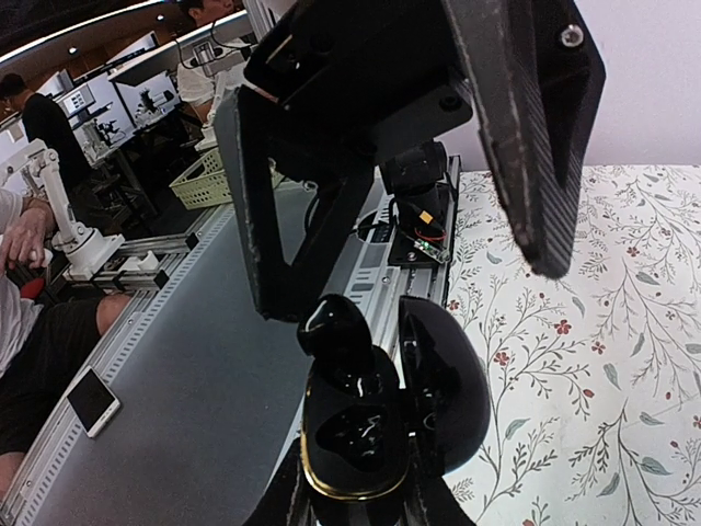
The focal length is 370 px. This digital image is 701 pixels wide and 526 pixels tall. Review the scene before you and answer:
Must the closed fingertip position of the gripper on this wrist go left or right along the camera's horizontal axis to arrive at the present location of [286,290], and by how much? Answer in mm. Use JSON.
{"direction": "left", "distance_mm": 20}

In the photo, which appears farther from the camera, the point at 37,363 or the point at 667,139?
the point at 37,363

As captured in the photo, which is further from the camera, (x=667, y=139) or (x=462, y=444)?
(x=667, y=139)

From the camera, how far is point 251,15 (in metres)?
0.572

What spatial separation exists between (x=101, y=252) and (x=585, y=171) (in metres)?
1.055

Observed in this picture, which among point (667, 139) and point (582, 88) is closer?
point (582, 88)

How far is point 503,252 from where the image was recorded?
45.9cm

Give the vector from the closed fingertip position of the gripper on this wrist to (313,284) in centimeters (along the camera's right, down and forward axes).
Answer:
(-1.3, -4.5, 2.0)

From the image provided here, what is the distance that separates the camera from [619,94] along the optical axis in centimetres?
49.5

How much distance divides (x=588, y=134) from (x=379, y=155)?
8.9 cm

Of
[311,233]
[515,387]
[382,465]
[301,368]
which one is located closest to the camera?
[382,465]

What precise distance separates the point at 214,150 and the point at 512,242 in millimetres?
847

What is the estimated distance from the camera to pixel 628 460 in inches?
8.73

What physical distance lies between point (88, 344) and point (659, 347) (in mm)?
1009

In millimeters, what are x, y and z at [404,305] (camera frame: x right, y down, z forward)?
(14, 12, 98)

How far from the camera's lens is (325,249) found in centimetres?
12.1

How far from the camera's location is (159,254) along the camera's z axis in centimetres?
73.8

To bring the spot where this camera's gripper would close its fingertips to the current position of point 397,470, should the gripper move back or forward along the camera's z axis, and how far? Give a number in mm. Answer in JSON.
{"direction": "back", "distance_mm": 30}

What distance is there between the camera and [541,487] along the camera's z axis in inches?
9.36

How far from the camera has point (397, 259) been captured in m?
0.496

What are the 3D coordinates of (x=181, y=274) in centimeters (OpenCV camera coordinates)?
(-32.0, 2.6, 65.4)

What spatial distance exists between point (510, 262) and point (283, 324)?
302 millimetres

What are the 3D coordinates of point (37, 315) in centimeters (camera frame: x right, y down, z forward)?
(-82.0, 14.1, 73.1)

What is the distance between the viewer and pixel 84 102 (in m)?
2.579

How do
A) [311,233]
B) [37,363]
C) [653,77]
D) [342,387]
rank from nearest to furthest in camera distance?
1. [342,387]
2. [311,233]
3. [653,77]
4. [37,363]

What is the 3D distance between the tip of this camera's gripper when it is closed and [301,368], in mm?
331

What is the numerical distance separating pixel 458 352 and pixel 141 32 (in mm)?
5318
